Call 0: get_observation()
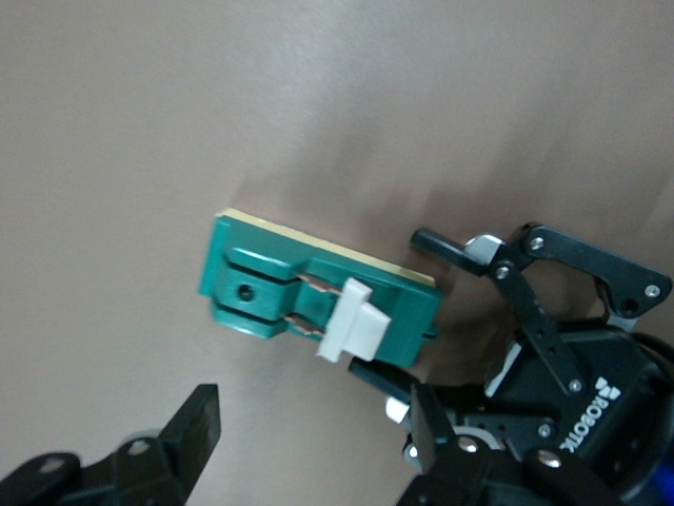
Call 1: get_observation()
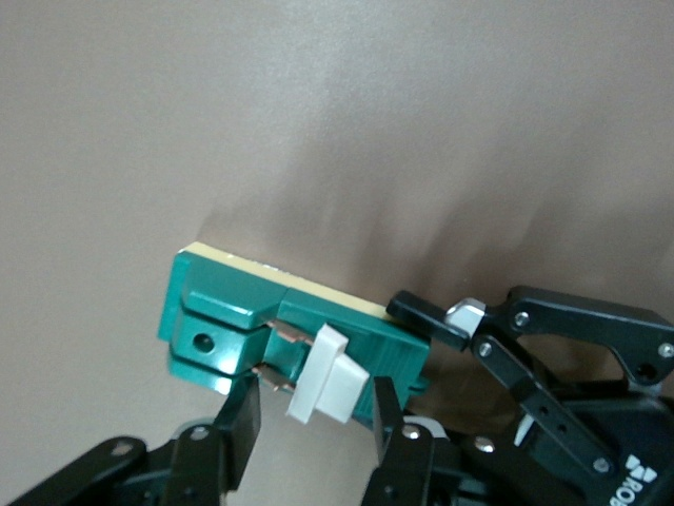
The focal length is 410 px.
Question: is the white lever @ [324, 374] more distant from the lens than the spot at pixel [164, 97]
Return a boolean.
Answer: false

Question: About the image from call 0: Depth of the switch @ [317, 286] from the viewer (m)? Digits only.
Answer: 0.186

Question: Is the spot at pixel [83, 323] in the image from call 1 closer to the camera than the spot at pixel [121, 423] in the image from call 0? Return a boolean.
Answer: true

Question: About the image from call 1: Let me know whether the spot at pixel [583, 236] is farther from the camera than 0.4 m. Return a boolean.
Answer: false

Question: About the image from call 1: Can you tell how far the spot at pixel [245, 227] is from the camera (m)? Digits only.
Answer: 0.193

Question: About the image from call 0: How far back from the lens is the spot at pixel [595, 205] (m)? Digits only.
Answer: 0.205

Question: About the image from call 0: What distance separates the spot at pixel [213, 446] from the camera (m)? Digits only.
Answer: 0.148

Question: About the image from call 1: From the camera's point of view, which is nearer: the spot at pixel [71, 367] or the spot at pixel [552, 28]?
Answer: spot at pixel [552, 28]

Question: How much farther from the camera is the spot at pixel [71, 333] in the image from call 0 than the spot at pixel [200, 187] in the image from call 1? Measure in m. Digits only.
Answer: 0.058

